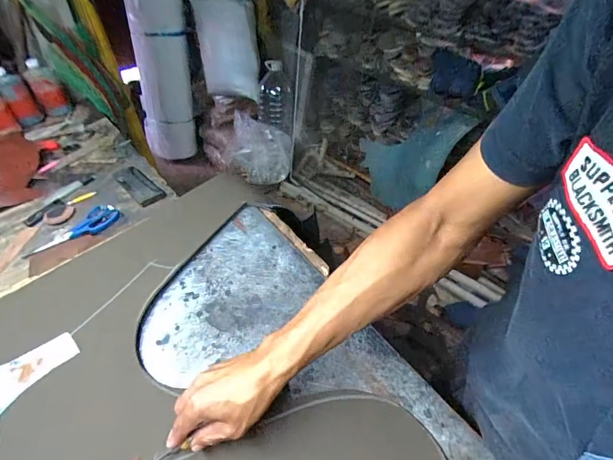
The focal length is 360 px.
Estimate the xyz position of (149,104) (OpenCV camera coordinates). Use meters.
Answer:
(-0.926, -0.737, 2.096)

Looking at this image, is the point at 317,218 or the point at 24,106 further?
the point at 317,218

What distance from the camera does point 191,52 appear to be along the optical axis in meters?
1.916

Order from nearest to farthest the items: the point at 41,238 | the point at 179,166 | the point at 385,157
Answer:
the point at 41,238, the point at 385,157, the point at 179,166

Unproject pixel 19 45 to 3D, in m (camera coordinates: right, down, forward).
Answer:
(-0.769, -0.494, 0.954)

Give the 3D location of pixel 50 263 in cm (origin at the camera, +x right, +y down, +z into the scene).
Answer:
(-46.3, 6.0, 64.3)

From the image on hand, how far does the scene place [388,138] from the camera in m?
1.781

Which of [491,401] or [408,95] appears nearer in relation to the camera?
[491,401]

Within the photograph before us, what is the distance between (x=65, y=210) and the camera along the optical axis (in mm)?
739

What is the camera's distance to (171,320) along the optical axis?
530 millimetres

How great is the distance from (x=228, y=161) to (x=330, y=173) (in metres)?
0.568

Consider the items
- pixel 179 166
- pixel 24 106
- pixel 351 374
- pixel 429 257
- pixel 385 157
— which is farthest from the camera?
pixel 179 166

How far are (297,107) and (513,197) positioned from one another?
5.827 ft

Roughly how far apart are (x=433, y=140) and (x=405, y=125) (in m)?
0.221

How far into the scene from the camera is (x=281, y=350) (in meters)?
0.366

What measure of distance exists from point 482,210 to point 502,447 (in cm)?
24.3

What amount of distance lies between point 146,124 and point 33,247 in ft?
5.528

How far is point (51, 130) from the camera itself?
0.986 metres

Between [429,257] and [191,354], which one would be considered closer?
[429,257]

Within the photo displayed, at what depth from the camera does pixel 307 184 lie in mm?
1980

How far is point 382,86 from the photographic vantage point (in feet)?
5.349

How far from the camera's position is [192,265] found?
0.597 m

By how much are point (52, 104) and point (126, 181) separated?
1.636 ft
